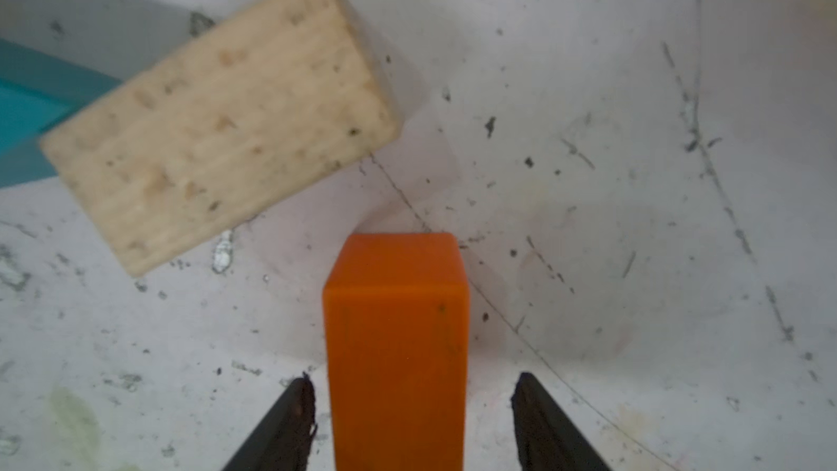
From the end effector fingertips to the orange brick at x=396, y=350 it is 3.1 centimetres.
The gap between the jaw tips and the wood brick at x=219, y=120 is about 7.9 centimetres.
